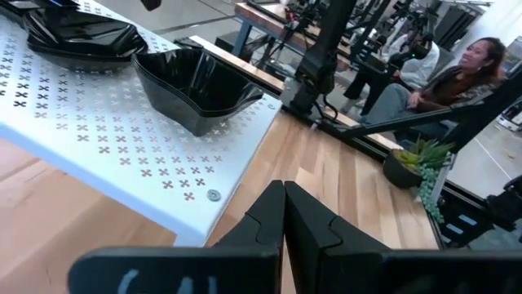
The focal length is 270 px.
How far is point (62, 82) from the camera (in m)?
0.217
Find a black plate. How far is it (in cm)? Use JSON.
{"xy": [198, 91], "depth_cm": 27.2}
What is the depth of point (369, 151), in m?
0.706
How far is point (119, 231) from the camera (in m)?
0.294
